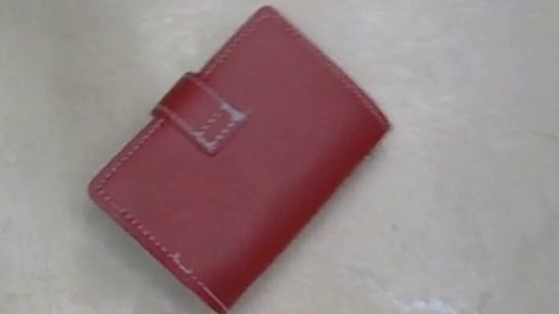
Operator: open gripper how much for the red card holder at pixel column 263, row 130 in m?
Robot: 0.104 m
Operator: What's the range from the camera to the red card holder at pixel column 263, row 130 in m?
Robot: 0.267 m
